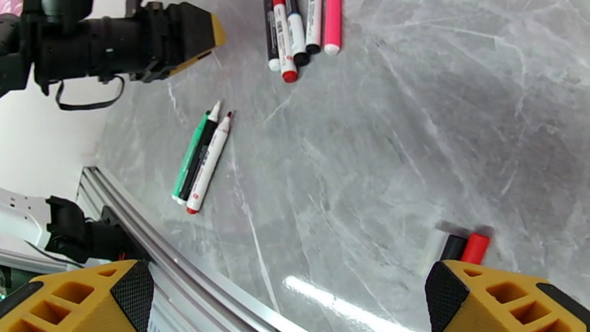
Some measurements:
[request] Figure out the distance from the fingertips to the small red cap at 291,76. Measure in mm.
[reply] 266
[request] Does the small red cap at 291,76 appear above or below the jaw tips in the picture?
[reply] above
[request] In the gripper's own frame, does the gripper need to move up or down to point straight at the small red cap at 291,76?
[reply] down
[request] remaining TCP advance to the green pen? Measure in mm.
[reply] 298
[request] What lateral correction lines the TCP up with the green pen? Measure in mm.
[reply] 112 to the left
